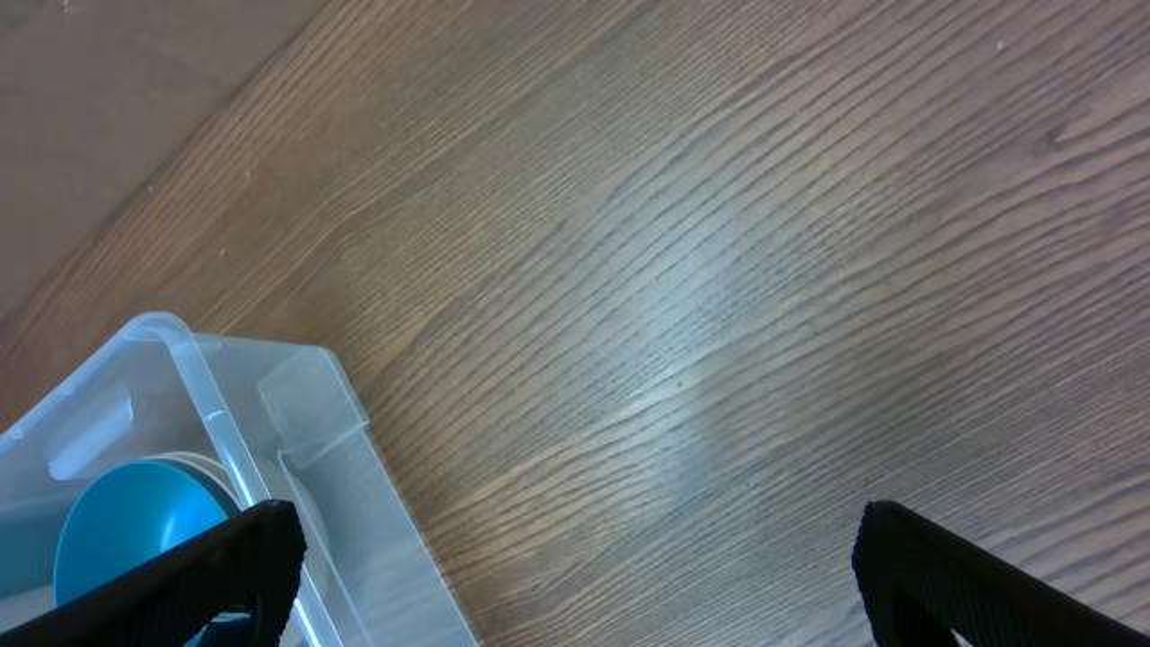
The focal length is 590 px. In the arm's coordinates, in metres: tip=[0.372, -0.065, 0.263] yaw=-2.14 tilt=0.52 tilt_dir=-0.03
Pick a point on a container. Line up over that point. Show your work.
Container: pixel (229, 421)
Going straight down, the gripper lands at: (697, 385)
Error right in the image ≈ -0.229 m
Error up in the image ≈ -0.016 m
Image right, in the arm's axes = (cos(yaw), sin(yaw)) = (cos(-2.14), sin(-2.14)) = (-0.539, -0.842)
Image up, in the arm's axes = (-sin(yaw), cos(yaw)) = (0.842, -0.539)
Move = error right * image right + error up * image up = -0.229 * (-0.539, -0.842) + (-0.016) * (0.842, -0.539) = (0.110, 0.201) m
Target = tip + move = (0.372, -0.065) + (0.110, 0.201) = (0.482, 0.136) m
Length of the move = sqrt(0.110^2 + 0.201^2) = 0.229 m
Already lined up (within 0.02 m)? 0.229 >= 0.02, so no
